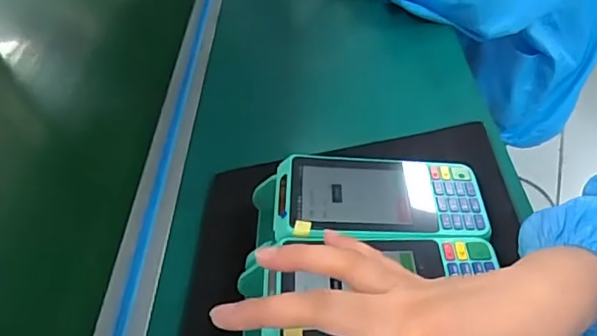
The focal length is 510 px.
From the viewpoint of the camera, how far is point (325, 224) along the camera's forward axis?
0.34 m

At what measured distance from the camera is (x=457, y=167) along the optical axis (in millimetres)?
381

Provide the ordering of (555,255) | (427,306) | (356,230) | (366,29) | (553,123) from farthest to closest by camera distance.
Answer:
(553,123) → (366,29) → (356,230) → (555,255) → (427,306)

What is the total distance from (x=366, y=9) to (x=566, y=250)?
48.7cm

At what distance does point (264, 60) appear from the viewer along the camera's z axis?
673mm

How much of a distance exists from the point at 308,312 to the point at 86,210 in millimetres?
1047

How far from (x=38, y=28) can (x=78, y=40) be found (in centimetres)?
9.1

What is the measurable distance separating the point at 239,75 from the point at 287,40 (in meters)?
0.07

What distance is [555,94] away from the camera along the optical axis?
77.1 cm

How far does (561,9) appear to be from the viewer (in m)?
0.67

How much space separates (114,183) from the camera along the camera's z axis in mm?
1210

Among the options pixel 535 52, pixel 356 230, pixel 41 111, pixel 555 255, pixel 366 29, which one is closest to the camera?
pixel 555 255

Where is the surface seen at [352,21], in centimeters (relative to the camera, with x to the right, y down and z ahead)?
(7.4, -19.2, 67.2)

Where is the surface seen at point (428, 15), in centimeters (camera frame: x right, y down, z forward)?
(15.6, -18.2, 59.6)

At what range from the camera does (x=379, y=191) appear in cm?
36.8

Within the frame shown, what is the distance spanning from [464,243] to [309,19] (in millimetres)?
440

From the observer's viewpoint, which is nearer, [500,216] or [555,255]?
[555,255]

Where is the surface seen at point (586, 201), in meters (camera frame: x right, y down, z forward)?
(0.178, 0.021, 0.289)

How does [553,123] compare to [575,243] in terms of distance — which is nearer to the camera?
[575,243]

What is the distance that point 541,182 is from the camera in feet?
4.94

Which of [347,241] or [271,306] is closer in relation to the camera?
[271,306]

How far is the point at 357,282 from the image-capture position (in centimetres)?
25.3

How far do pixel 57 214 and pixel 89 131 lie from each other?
0.591ft
